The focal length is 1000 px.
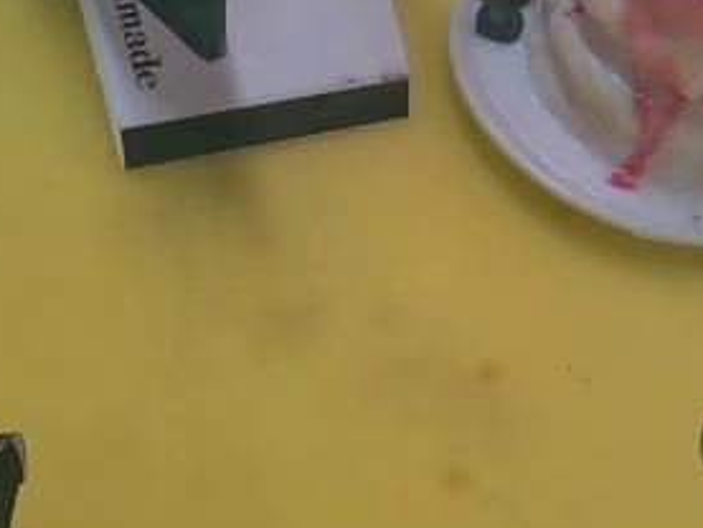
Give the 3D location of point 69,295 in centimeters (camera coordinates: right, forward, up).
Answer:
(-6.8, 23.6, -0.8)

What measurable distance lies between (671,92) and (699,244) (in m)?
0.04

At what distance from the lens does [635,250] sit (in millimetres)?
284

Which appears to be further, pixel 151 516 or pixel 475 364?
pixel 475 364

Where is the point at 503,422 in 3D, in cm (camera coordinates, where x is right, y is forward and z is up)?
(3.6, 24.2, -3.9)

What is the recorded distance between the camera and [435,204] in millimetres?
277

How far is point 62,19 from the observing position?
0.28 m

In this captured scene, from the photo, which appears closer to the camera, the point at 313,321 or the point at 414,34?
the point at 313,321

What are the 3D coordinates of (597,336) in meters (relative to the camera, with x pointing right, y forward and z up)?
(0.063, 0.264, -0.019)

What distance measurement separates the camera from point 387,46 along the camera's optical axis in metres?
0.29

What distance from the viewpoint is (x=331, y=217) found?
0.874 ft

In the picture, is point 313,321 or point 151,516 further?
point 313,321

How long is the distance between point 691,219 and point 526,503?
94mm

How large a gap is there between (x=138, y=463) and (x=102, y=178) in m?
0.08

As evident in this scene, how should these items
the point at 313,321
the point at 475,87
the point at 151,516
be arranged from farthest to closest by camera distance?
the point at 475,87, the point at 313,321, the point at 151,516

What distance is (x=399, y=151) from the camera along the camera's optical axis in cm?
28.5

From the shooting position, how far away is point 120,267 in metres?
0.24

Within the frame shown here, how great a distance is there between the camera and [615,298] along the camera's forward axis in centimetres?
27.2

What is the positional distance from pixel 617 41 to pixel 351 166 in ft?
0.25

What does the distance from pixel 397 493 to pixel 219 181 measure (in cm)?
9.5

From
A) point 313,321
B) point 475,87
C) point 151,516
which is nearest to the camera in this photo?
point 151,516

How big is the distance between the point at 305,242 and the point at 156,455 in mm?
71

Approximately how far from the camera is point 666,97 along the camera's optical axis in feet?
0.85
